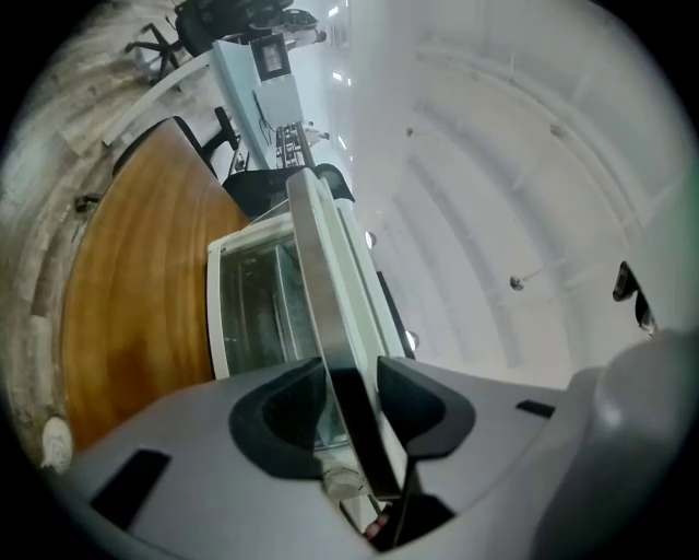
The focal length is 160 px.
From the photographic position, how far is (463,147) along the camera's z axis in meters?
2.184

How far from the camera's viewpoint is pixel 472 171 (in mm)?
2191

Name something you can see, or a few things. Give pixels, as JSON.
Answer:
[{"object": "metal door handle", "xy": [310, 283]}]
